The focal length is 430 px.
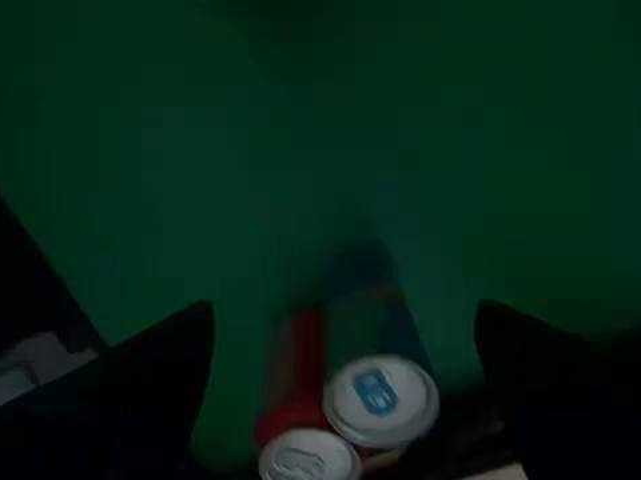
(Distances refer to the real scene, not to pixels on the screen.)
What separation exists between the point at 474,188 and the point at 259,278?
16.5cm

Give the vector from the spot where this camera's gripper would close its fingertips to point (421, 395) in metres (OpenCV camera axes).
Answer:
(0.042, 0.052, 0.092)

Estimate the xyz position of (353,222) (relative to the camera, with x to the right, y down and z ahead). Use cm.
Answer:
(2.3, -1.3, 31.1)

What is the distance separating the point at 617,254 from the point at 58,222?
404 millimetres

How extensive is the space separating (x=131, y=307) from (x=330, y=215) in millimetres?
174

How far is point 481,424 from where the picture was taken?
1.157 feet

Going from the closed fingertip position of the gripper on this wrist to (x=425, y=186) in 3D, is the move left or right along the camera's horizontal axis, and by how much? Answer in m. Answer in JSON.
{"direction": "right", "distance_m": 0.067}

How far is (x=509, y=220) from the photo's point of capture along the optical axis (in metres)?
0.31

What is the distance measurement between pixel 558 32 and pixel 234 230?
0.24 metres

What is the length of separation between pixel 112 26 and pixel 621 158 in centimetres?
33.7

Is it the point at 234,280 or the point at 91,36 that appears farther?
the point at 234,280

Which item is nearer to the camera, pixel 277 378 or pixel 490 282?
pixel 277 378

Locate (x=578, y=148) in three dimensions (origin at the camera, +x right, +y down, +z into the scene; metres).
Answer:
(0.167, -0.059, 0.292)

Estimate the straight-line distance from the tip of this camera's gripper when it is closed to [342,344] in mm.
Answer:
117

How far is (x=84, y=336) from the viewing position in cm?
34.9

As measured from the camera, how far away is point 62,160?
294mm

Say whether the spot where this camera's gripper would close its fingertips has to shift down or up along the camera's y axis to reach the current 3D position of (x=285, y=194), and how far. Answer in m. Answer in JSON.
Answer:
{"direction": "up", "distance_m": 0.051}

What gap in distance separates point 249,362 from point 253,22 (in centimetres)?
25.2

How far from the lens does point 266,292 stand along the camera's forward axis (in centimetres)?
33.2

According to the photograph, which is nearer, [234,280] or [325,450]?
[325,450]

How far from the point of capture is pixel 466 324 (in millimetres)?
341

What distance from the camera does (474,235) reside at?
31.4cm

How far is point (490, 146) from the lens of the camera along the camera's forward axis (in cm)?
29.2

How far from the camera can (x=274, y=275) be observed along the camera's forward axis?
32.7cm

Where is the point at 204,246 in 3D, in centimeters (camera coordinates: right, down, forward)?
(-8.6, 0.5, 31.8)
